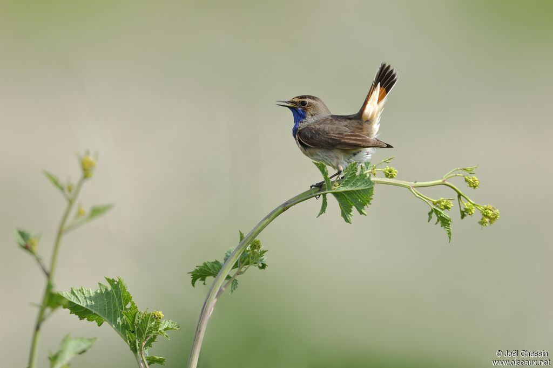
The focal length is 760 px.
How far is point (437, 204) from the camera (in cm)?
77.7
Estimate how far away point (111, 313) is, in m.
0.719
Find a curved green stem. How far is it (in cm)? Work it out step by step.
Pixel: (269, 220)
Edge pixels: (196, 328), (457, 169)
Size in pixels = √((457 - 196)² + (328 - 169)²) = 306 px
Actual size ≈ 27.4 cm
Distance = focal length × actual size / size in pixels = 760 × 27.4 / 306 = 68.1 cm
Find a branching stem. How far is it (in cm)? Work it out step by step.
Pixel: (51, 275)
Edge pixels: (27, 366), (82, 177)
Size in pixels = √((82 - 27)² + (366 - 177)²) = 197 px
Actual size ≈ 14.1 cm
Distance = focal length × actual size / size in pixels = 760 × 14.1 / 197 = 54.4 cm
